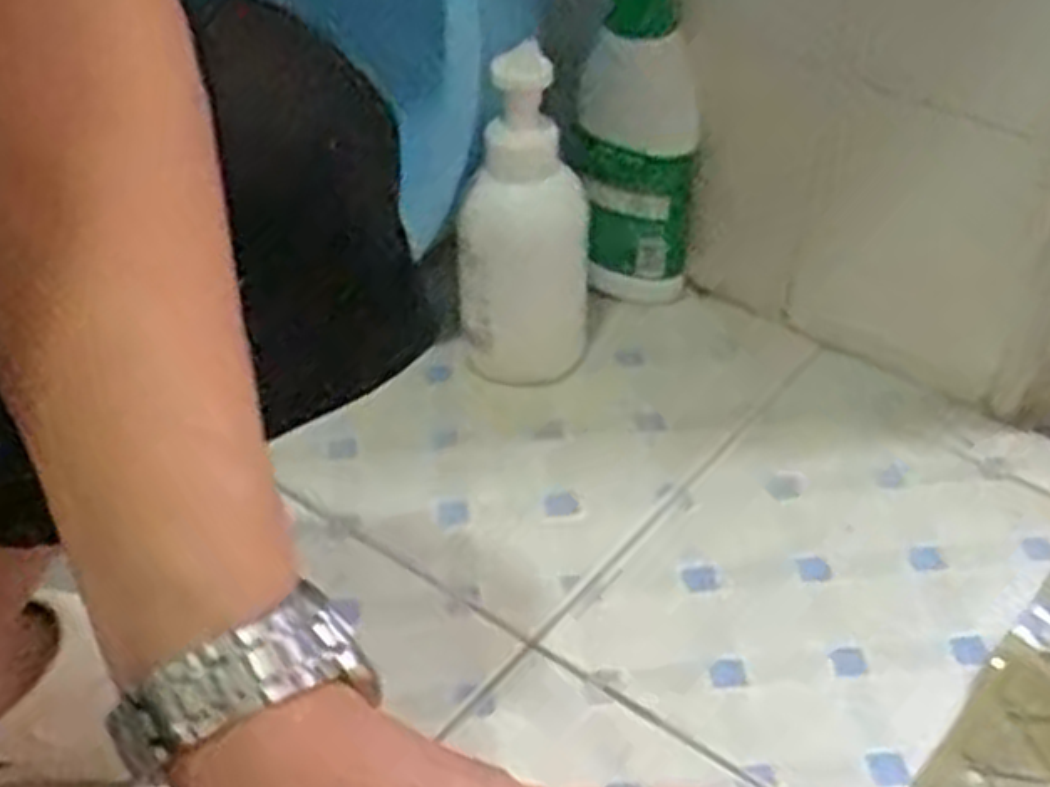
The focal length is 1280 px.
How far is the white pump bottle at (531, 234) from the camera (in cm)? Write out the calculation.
Endpoints: (522, 41), (522, 386)
Actual span ≈ 22.9 cm
Span in the image = 386 − 41 = 345 px
Depth = focal length × actual span / span in the image = 1280 × 22.9 / 345 = 85.0 cm
